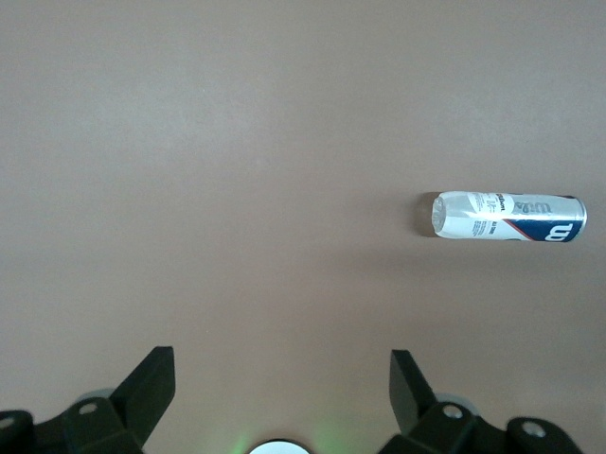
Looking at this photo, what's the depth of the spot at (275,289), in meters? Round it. Roughly 0.64 m from the viewpoint.
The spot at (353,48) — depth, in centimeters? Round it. The camera is 56 cm from the spot at (353,48).
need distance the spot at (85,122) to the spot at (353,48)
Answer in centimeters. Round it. Close to 44 cm.
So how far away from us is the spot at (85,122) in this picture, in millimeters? It's 575 mm away.
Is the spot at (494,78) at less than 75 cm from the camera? Yep
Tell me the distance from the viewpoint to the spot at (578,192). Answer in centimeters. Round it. Estimated at 62 cm.
